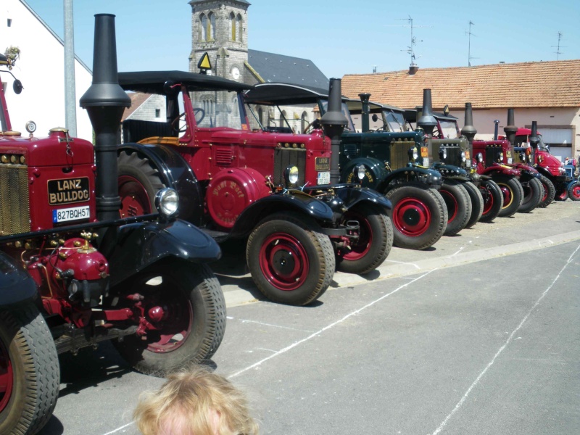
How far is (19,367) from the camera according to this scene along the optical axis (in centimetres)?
362

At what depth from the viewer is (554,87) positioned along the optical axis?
31.3 metres

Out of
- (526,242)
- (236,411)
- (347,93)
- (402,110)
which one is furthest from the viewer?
(347,93)

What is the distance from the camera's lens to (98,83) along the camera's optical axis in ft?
15.5

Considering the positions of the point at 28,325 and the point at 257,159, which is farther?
the point at 257,159

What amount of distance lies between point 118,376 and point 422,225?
658 centimetres

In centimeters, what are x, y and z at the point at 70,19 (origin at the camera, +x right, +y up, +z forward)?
(-278, 251, 860)

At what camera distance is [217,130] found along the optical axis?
7996mm

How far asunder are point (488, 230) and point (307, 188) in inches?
248

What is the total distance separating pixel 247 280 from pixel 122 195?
1742 mm

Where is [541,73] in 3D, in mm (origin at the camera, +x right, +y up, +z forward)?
(12069, 6914, 32625)

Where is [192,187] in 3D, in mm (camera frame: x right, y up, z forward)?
(-1105, 341, 7695)

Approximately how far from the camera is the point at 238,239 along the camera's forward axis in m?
7.73

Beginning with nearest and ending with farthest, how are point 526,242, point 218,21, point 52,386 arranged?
1. point 52,386
2. point 526,242
3. point 218,21

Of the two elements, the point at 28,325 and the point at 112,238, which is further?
the point at 112,238

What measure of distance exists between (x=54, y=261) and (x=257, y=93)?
5785mm

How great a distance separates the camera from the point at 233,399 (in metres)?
1.62

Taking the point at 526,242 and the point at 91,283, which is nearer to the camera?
the point at 91,283

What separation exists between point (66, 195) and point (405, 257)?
6156 mm

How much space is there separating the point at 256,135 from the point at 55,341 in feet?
14.2

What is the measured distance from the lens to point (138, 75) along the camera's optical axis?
8.00m

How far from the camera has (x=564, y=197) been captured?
20.5m

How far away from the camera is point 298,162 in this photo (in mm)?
8086
